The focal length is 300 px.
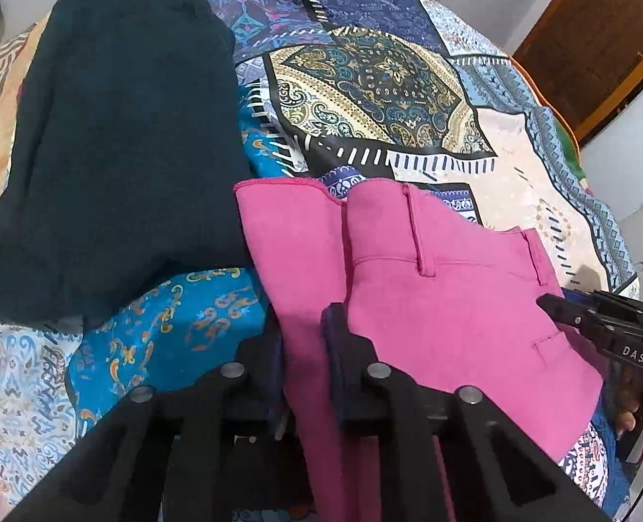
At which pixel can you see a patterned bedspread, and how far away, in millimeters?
[379, 86], 234 millimeters

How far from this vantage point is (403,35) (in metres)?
0.350

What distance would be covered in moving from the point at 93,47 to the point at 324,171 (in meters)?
0.239

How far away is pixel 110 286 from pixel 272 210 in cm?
10.6

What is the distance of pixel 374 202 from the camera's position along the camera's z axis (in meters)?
0.146

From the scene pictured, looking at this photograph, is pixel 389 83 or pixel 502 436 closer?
pixel 502 436

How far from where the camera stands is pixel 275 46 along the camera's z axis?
0.763ft

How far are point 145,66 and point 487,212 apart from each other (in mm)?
314

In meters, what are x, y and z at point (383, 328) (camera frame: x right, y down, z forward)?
(0.026, 0.028, 0.121)

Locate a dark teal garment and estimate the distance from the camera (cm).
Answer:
[120, 144], 15.3 cm

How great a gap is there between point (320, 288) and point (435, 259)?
0.194ft

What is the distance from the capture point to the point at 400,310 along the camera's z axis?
0.125 meters

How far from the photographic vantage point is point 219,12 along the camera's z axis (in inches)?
11.67

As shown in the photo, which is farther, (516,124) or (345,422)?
(516,124)

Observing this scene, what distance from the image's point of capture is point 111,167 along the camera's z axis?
149 mm

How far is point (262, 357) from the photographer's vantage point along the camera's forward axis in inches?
3.38

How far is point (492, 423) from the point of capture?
5.7cm

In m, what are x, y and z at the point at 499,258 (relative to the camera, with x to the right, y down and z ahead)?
(0.117, 0.000, 0.174)

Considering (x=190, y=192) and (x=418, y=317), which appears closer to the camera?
(x=418, y=317)
